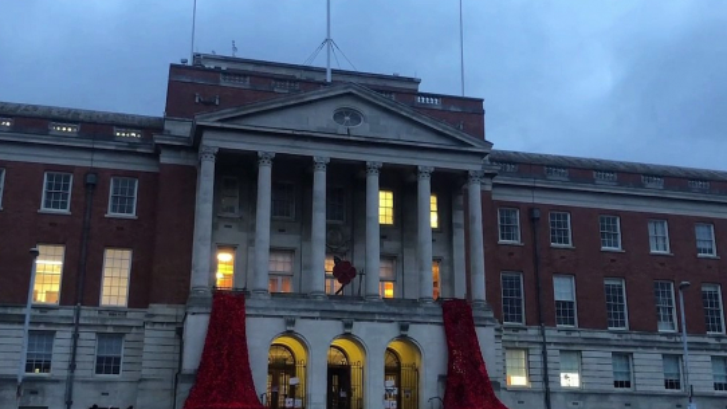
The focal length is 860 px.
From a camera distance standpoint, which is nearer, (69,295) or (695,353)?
(69,295)

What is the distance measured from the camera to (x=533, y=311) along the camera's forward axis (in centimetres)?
4929

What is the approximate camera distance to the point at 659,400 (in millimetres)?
49258

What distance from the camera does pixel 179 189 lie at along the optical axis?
4385 cm

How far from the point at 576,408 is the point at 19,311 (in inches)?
1174

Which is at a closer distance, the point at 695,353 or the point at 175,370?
the point at 175,370

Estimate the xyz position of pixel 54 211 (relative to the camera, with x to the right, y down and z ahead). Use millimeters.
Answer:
(-15672, 339, 43623)

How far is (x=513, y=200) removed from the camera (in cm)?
5077

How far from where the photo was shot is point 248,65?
55.2 m

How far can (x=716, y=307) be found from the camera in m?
52.6

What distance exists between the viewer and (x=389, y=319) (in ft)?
135

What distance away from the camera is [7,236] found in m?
42.8

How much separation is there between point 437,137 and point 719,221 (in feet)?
69.9

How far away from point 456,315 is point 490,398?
177 inches

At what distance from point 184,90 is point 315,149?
8.22 meters

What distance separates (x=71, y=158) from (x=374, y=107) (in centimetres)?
1590

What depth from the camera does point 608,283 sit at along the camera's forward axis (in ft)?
168

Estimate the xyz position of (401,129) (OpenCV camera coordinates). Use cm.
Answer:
(196, -385, 4425)

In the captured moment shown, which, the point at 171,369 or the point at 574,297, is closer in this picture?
the point at 171,369

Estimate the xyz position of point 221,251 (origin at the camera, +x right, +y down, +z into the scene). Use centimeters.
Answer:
(-718, 238, 4374)

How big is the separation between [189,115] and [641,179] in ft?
91.2
